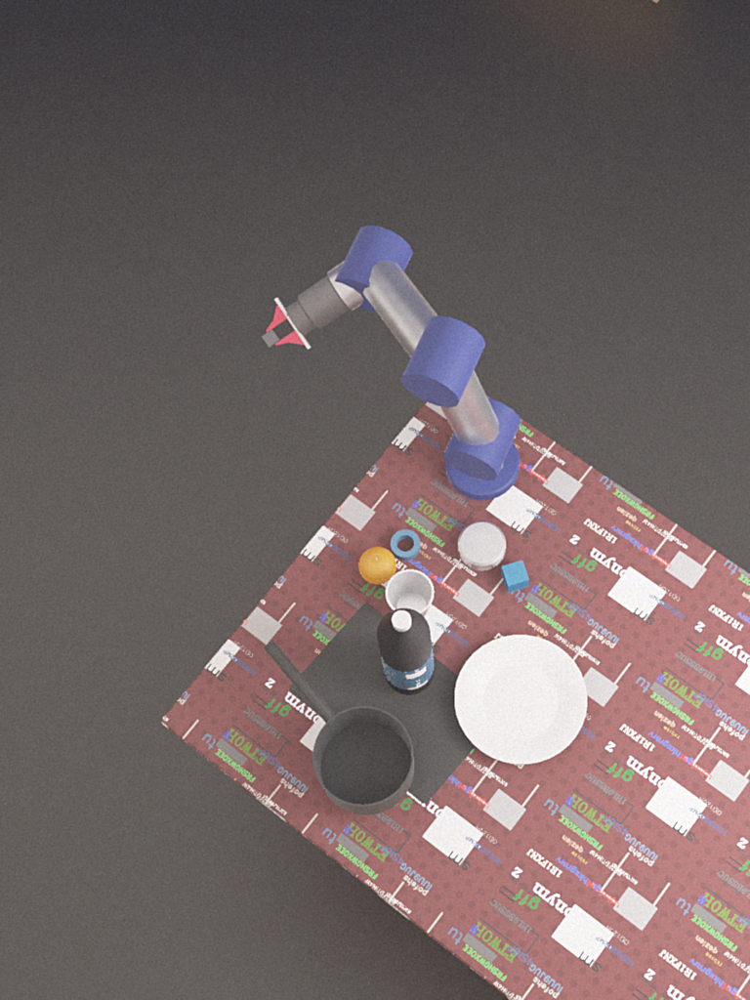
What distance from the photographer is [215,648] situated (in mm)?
3825

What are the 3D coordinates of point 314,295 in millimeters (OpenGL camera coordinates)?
(-104, 354, -2914)

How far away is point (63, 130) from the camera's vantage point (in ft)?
14.26

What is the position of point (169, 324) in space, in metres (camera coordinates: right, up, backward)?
(-0.503, 0.429, -4.128)

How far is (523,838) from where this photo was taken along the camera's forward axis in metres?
2.85

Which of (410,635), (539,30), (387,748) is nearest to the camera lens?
(410,635)

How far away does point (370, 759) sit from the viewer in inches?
114.75

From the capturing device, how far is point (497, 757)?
9.456 feet

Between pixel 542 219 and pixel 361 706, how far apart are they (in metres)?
1.74

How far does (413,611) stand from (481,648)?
0.25m

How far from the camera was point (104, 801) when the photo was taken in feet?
12.19

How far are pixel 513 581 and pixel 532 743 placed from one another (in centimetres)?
28.7

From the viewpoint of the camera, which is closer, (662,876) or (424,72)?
(662,876)

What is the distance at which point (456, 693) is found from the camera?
2.93 meters

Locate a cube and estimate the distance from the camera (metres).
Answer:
[515, 576], 2.982 metres

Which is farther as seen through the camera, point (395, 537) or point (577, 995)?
point (395, 537)

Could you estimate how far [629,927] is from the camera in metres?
2.79

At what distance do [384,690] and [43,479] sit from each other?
136.9cm
